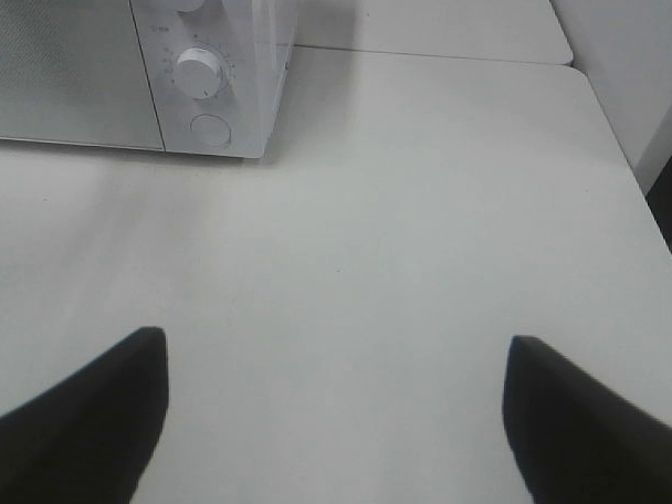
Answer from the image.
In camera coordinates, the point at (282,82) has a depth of 59.2 centimeters.
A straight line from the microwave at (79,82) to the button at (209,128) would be 11.1 centimeters long.
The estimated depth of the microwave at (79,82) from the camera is 46.7 centimeters.
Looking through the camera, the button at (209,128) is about 49.3 centimeters away.
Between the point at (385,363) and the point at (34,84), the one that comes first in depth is the point at (385,363).
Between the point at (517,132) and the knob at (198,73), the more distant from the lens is the point at (517,132).
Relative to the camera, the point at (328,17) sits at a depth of 72.8 centimeters.
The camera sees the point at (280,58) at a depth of 55.9 centimeters.
